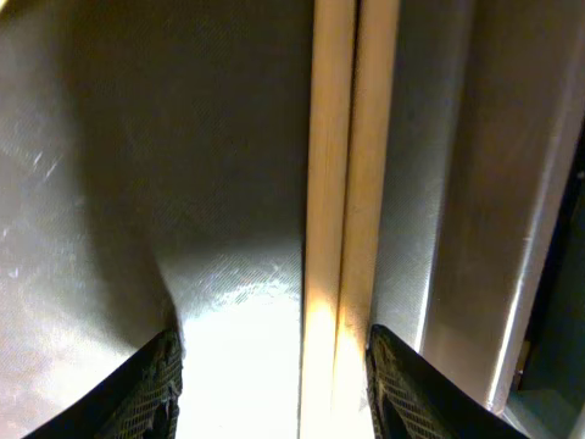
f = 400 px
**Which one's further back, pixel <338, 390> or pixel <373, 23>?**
Pixel <338, 390>.

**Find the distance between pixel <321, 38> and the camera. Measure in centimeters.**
Around 7.2 cm.

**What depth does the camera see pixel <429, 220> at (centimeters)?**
Around 9.3 cm.

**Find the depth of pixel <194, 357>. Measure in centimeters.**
Around 9.9 cm.

